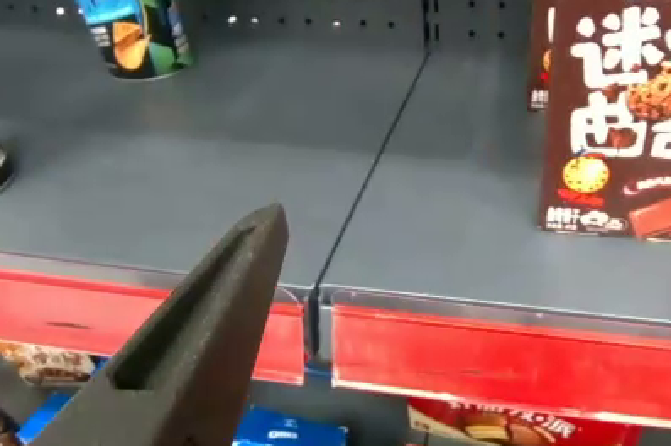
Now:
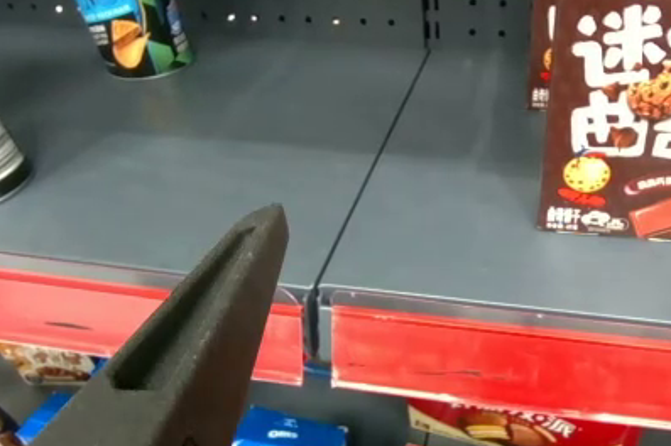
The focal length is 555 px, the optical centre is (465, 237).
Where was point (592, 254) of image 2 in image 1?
[591, 254]
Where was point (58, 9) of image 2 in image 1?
[59, 11]
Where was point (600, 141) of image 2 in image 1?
[599, 141]
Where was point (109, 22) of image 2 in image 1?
[110, 24]
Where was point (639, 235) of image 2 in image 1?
[638, 235]
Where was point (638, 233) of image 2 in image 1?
[636, 233]
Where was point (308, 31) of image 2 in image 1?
[308, 33]
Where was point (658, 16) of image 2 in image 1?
[656, 17]
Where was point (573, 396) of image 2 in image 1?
[573, 395]
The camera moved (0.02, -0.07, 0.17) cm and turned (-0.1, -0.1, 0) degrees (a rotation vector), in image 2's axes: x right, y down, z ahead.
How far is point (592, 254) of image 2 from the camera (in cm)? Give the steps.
Match in image 1: (591, 254)
Lens distortion: small
Corrected for the turn = (591, 254) rotated by (0.1, 0.1, 0) degrees = (592, 253)
Shift in y = 253 - 254 = -1 px, too small to triangulate
Depth ≈ 27.8 cm
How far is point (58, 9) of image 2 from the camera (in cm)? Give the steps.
Match in image 1: (59, 11)
Lens distortion: small
Corrected for the turn = (59, 11) rotated by (0.1, 0.1, 0) degrees = (60, 10)
Shift in x = 60 - 58 = 2 px, too small to triangulate
Depth ≈ 50.7 cm
